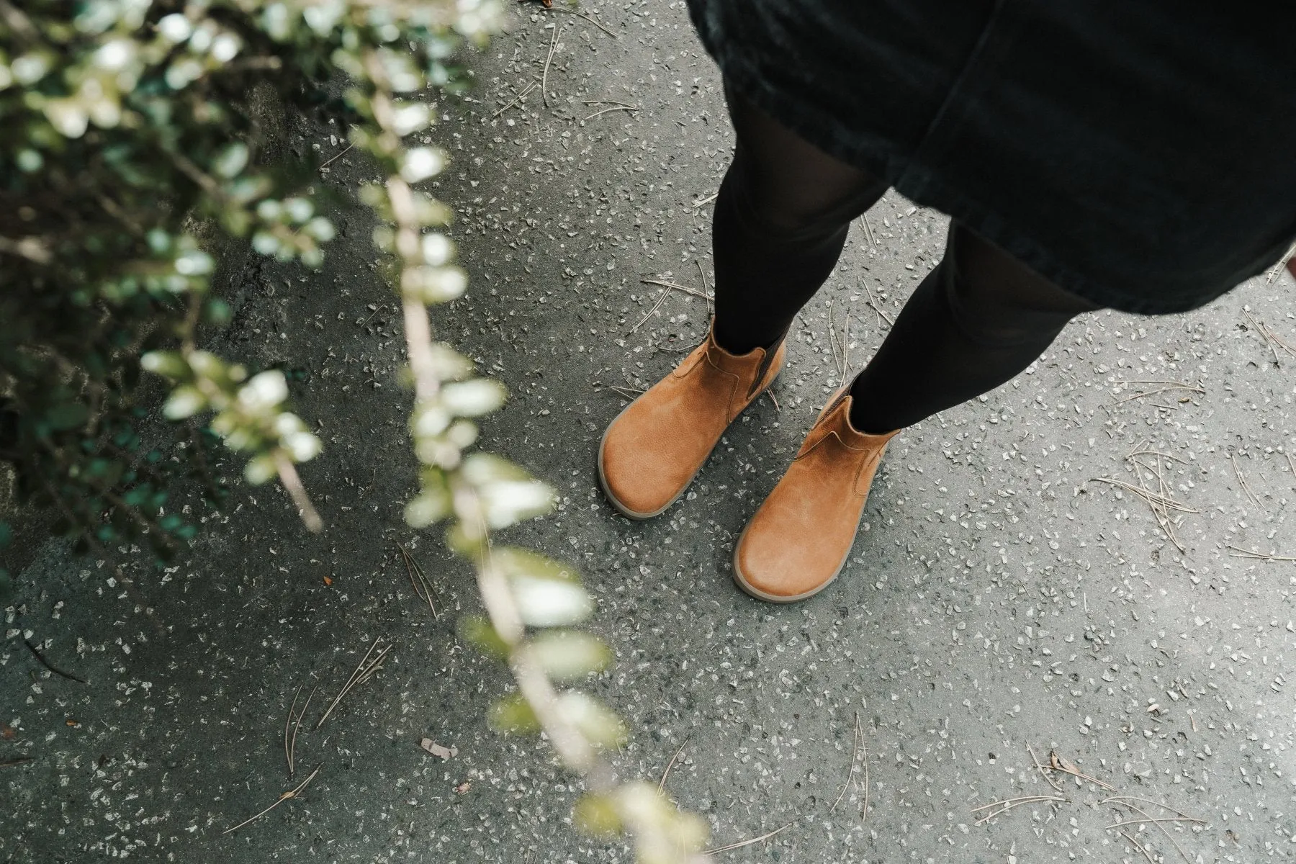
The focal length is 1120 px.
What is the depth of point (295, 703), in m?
0.833
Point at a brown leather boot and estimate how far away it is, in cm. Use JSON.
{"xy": [811, 512], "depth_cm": 91.0}
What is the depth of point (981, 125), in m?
0.561
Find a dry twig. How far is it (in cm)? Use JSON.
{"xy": [1146, 494], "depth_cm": 98.9}
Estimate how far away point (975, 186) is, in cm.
58.1
